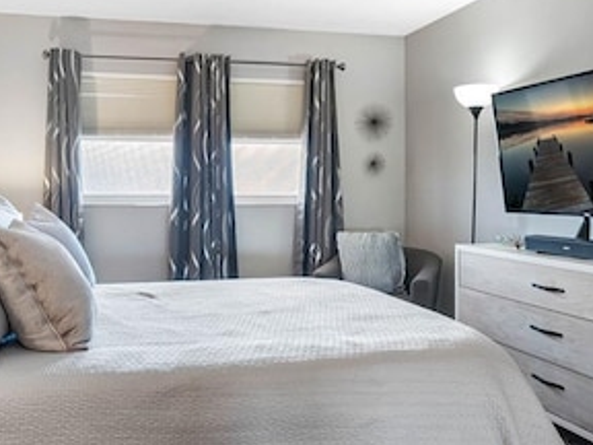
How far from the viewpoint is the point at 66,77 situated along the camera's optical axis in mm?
4118

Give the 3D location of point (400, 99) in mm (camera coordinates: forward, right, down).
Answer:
(5113, 838, -1031)

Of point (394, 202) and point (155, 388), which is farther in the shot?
point (394, 202)

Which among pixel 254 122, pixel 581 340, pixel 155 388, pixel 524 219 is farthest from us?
pixel 254 122

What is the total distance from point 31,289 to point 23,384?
32 cm

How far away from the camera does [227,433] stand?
160cm

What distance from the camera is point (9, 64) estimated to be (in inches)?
162

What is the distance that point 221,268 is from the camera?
4.45 metres

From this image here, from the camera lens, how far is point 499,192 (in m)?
4.05

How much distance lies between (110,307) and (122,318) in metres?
0.23

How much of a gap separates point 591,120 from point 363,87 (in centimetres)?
228

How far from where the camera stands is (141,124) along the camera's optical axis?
4.43 meters

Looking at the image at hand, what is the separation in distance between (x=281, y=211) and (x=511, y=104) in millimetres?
1990

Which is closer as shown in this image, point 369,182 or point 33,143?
point 33,143

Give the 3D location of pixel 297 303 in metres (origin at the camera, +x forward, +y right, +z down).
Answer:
(2.57, -0.01, 0.35)

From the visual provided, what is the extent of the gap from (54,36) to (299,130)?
79.5 inches

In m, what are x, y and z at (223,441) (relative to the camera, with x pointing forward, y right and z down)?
(1.59, -0.20, 0.59)

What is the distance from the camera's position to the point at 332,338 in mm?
1936

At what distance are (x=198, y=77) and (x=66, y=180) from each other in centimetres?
124

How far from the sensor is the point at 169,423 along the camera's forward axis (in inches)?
61.1

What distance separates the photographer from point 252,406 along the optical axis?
163 cm

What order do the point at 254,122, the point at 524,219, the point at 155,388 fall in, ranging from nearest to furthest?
the point at 155,388 → the point at 524,219 → the point at 254,122

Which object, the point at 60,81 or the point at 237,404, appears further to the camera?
the point at 60,81
